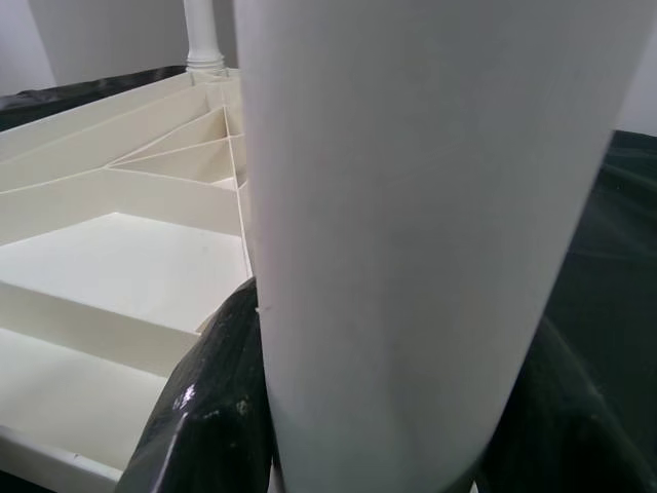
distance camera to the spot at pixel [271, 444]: 0.07 meters.
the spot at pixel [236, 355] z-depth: 0.06 meters.
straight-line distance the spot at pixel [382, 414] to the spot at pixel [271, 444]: 0.02 meters.
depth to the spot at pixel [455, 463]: 0.06 meters.
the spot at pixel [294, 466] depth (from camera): 0.06 meters.
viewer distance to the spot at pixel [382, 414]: 0.05 meters.
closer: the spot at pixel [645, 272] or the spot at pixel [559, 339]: The spot at pixel [559, 339].
